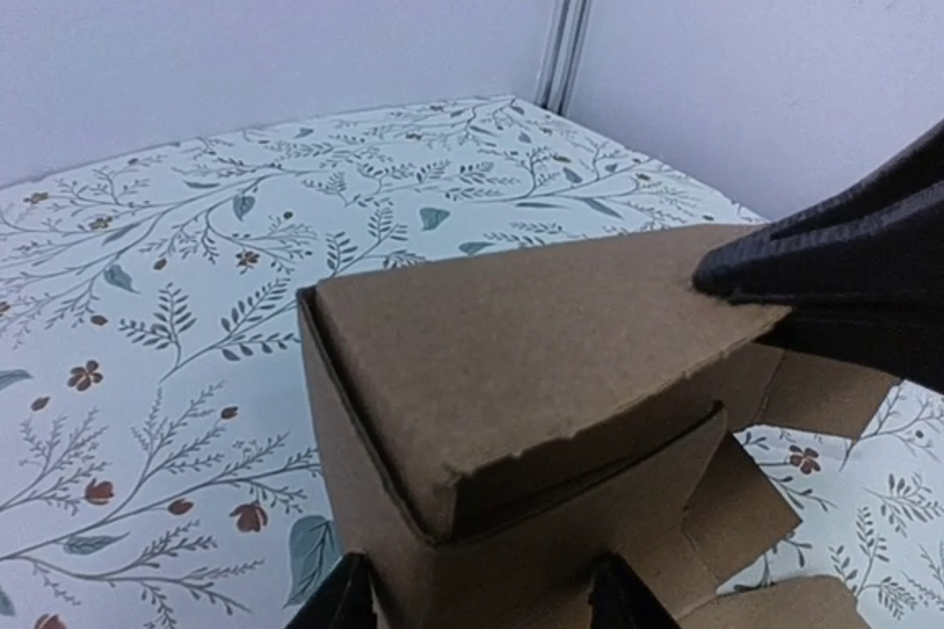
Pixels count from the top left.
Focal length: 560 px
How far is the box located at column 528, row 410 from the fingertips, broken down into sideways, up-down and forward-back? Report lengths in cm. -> 0.5 right / 4.8 up / 1.0 back
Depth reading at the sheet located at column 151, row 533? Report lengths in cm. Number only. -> 14.5
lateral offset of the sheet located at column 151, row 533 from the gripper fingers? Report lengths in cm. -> 10.6 left
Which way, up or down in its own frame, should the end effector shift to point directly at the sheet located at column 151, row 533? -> down
